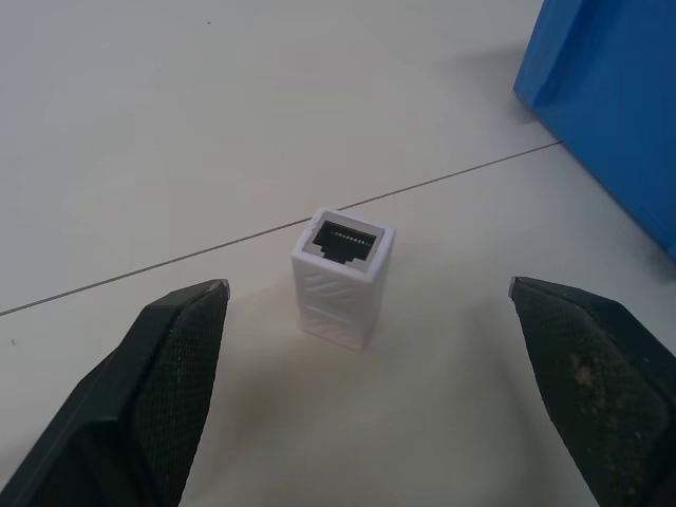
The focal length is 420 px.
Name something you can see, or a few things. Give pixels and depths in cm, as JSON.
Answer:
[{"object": "white coupler", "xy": [342, 279], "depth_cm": 9.5}]

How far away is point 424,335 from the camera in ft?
0.38

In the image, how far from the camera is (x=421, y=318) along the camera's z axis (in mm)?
119

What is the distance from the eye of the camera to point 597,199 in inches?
6.20

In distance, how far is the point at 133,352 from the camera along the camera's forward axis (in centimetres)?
6.4

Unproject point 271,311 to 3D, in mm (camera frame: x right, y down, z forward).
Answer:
(-19, 16, 122)

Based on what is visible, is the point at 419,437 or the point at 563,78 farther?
the point at 563,78

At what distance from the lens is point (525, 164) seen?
16.8cm

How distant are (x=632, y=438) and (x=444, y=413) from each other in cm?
4.7

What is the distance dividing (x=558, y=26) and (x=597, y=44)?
0.053 ft

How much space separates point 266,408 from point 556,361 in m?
0.07

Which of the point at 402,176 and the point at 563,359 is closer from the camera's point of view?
the point at 563,359

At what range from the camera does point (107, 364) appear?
63mm

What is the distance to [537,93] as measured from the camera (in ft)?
0.55

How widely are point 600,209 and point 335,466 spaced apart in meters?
0.13

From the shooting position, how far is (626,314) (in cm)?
7.1

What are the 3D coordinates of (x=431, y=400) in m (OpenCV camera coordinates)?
(0.024, 0.037, 0.105)

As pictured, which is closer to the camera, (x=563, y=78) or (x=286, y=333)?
(x=286, y=333)
